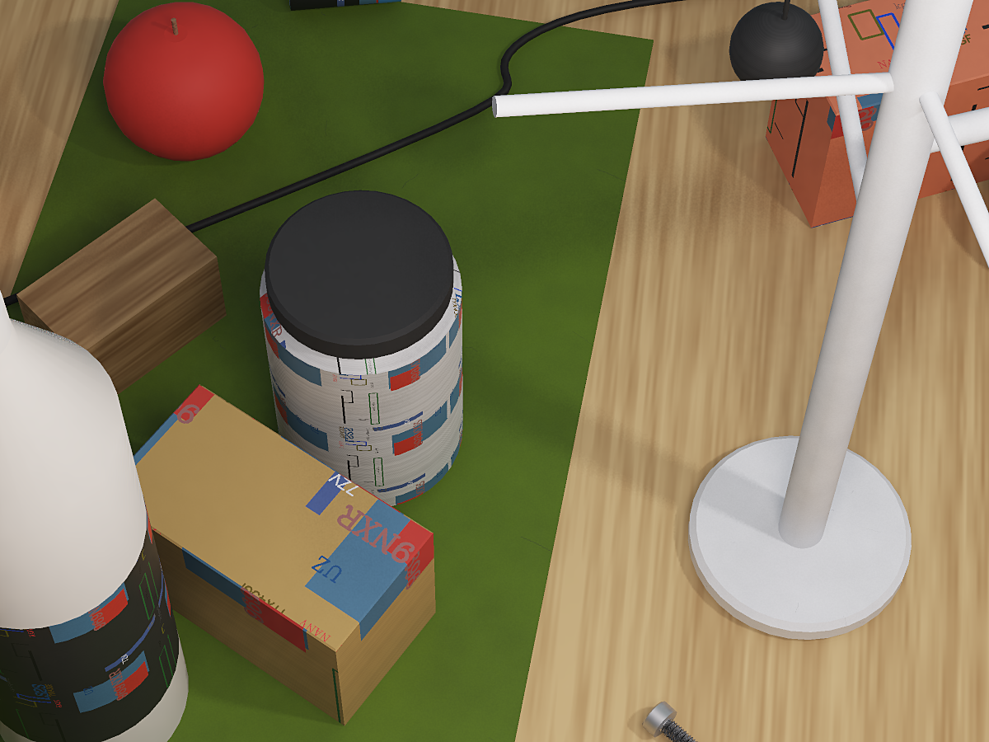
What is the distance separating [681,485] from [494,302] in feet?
0.450

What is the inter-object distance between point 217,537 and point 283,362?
0.266 ft

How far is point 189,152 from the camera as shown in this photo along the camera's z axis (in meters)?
1.142

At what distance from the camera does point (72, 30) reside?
1.226 metres

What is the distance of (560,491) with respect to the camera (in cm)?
107.4

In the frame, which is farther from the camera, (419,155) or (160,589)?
(419,155)

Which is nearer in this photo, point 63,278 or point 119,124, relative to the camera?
point 63,278

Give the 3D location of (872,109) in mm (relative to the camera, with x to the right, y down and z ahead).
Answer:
(183, -126, 1086)

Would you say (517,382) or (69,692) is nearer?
(69,692)

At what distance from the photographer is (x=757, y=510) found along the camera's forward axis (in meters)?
1.055

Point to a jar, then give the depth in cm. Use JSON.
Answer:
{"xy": [367, 340], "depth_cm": 94.7}

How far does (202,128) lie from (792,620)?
0.382 m

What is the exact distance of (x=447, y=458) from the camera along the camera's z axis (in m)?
1.063

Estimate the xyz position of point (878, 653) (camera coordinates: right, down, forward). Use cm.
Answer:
(17.6, 13.0, 103.2)

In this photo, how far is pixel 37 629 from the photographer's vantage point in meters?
0.863

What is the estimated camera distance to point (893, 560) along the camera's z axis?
3.418 feet

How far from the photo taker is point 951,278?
1144 millimetres

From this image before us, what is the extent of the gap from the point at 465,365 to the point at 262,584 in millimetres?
198

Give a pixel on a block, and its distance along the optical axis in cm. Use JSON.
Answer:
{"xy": [131, 294], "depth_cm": 107.0}
